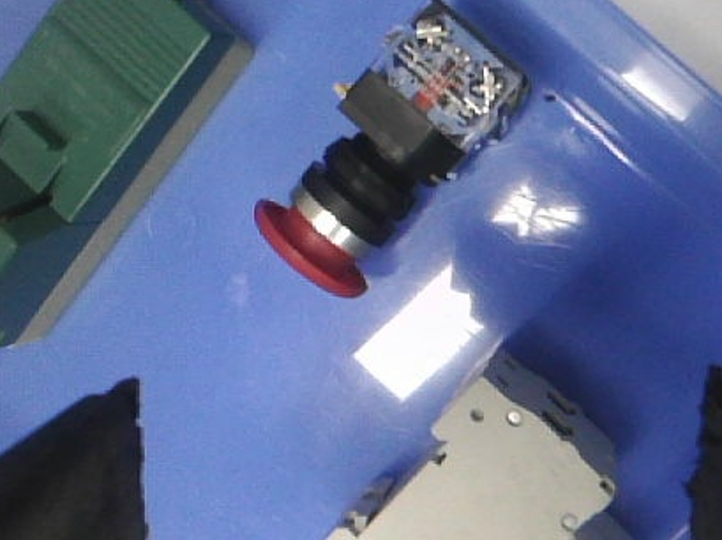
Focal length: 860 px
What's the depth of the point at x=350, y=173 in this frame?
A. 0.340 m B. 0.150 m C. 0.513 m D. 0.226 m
D
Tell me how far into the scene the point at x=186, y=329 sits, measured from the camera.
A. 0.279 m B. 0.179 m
A
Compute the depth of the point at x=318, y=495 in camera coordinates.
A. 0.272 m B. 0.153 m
A
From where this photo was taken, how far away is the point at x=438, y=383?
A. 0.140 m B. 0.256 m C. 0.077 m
B
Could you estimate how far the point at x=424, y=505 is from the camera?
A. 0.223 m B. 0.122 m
A
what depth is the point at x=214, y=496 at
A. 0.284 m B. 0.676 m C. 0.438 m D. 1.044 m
A
